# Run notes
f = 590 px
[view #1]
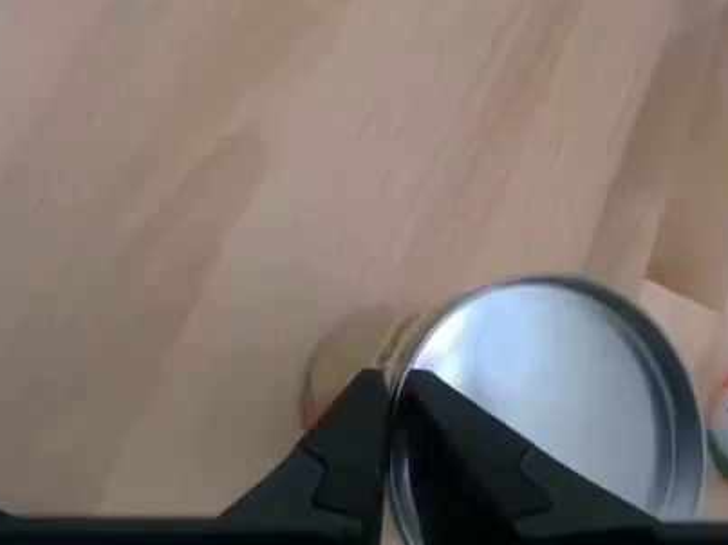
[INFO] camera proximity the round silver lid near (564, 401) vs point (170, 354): the round silver lid near (564, 401)
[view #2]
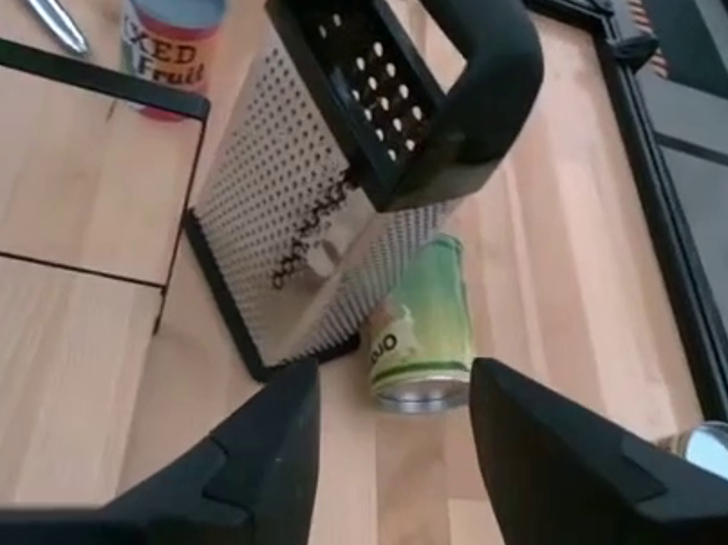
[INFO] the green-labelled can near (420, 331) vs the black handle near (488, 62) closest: the black handle
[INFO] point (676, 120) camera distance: 253 cm
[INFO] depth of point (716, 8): 324 cm
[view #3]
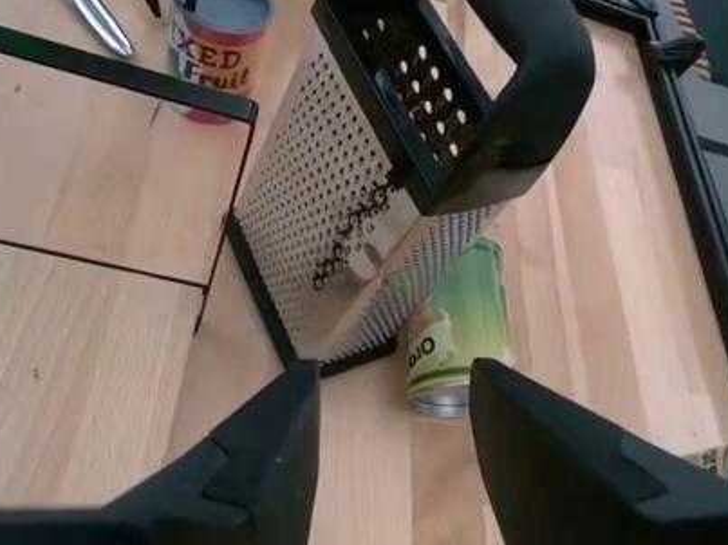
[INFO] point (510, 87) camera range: 19 cm
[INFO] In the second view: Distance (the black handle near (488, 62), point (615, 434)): 14 cm
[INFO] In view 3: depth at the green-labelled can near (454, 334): 34 cm
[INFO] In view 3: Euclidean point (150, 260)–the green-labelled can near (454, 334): 19 cm
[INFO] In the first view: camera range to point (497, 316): 12 cm
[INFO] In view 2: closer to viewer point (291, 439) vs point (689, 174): point (291, 439)
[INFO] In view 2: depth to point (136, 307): 30 cm
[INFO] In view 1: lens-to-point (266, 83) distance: 21 cm
